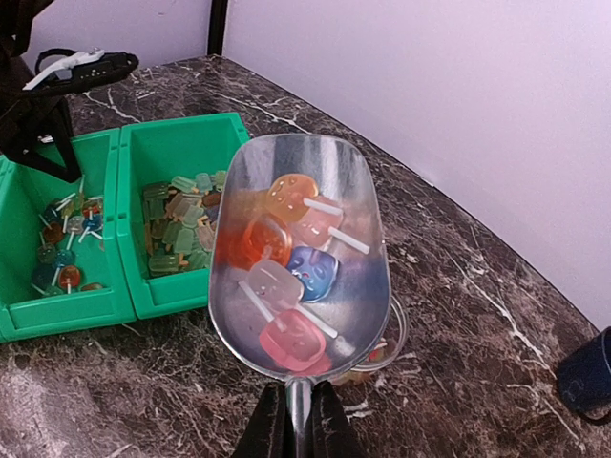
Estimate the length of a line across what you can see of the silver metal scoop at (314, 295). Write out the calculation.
Physical size: about 5.5 cm
Endpoints: (210, 287), (388, 302)
Size in the image = sqrt((388 - 210)^2 + (302 - 287)^2) = 179 px
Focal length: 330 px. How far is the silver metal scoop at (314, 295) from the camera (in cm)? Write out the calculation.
Depth = focal length * physical size / size in the image = 330 * 5.5 / 179 = 10.1 cm
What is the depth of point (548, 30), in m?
0.287
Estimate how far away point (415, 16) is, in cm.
41.2
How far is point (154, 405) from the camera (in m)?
0.218
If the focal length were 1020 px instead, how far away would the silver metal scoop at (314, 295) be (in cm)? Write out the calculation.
Depth = focal length * physical size / size in the image = 1020 * 5.5 / 179 = 31.3 cm
